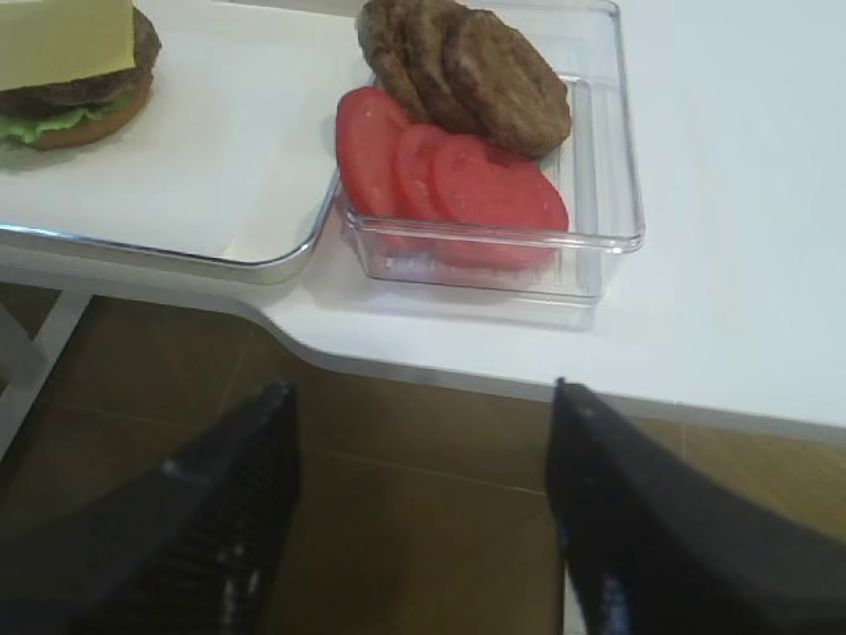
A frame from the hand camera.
Quick one: lateral offset from the jaws to the hamburger located at (81, 105)? A rough figure will do. -> Left by 7 inches
how far forward must the claw go to be level with the hamburger located at (81, 105)
A rough figure will do. -> 11 inches
In image space from the wrist cam, does the gripper go up or down toward the hamburger located at (81, 105)? -> Up
